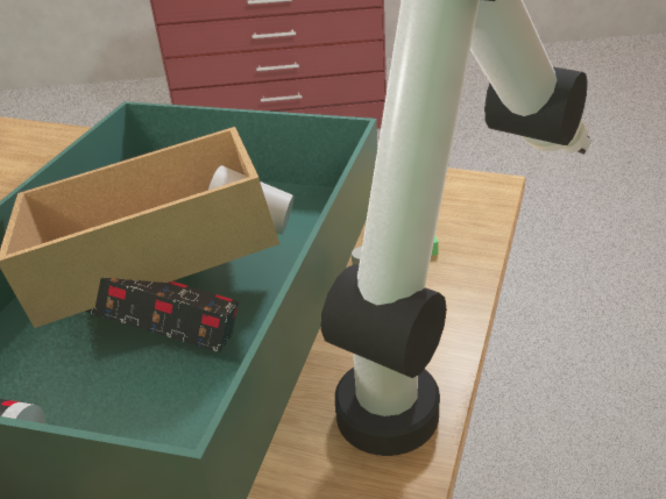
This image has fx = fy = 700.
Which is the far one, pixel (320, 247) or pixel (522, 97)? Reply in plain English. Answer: My answer is pixel (320, 247).
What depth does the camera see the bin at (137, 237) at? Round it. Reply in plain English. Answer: 75 centimeters from the camera.
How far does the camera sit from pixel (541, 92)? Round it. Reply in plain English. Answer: 69 centimeters from the camera.
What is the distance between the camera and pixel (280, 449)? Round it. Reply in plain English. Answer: Approximately 69 centimeters.
